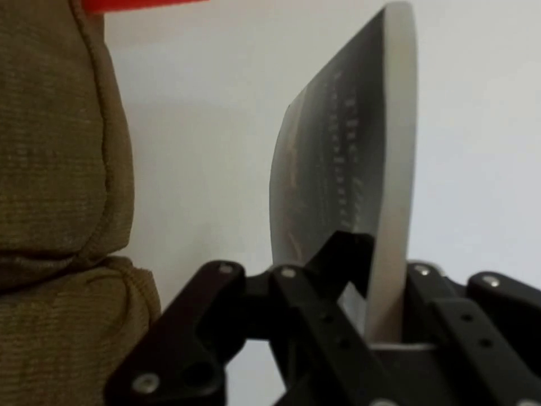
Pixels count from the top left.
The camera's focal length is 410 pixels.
* **measured depth of the point at <84, 273>:** 27 centimeters
* **distance between the point at <123, 204> and the point at <153, 106>:** 18 centimeters
* **the point at <123, 204> distance from lens:** 29 centimeters
* **estimated depth of the point at <434, 33>:** 42 centimeters
